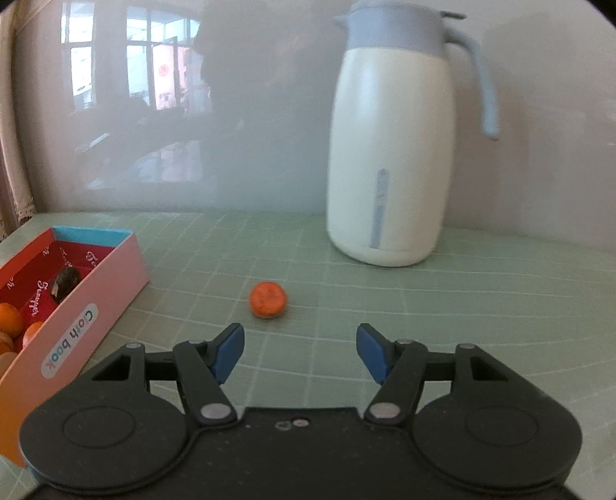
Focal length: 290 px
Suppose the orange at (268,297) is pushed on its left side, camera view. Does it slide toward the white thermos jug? yes
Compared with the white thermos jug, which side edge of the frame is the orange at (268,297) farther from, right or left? right
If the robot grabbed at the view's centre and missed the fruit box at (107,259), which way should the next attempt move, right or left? left
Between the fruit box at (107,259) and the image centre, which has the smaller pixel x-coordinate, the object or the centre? the object
